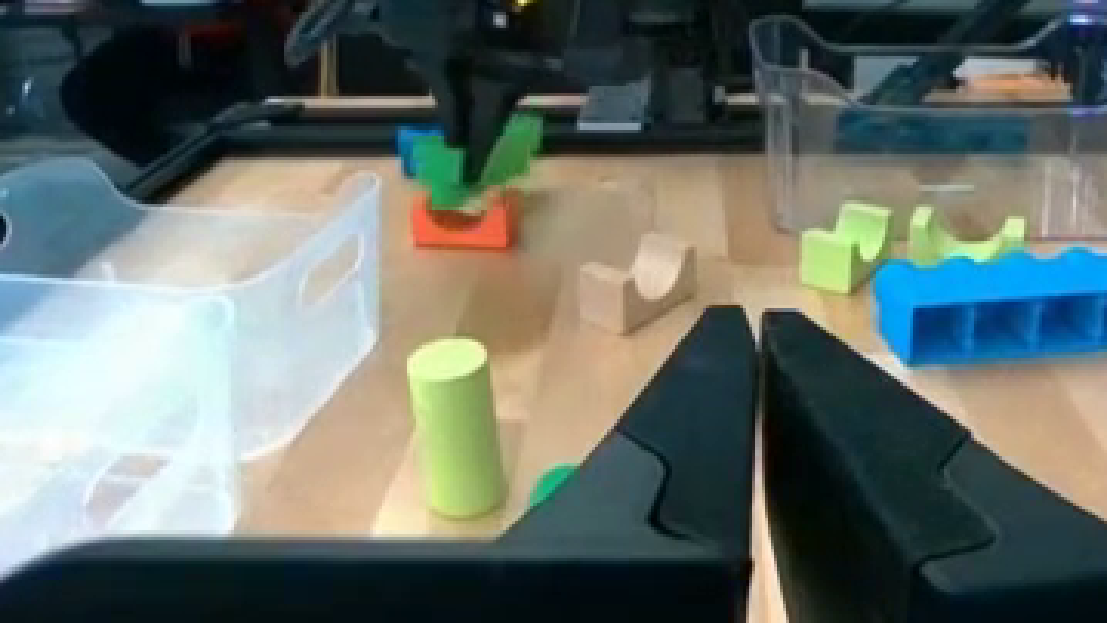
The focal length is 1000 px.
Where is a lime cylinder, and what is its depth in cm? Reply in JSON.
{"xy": [454, 408], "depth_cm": 35.6}
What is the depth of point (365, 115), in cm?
84.1
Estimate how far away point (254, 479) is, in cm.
39.6
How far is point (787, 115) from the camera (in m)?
0.59
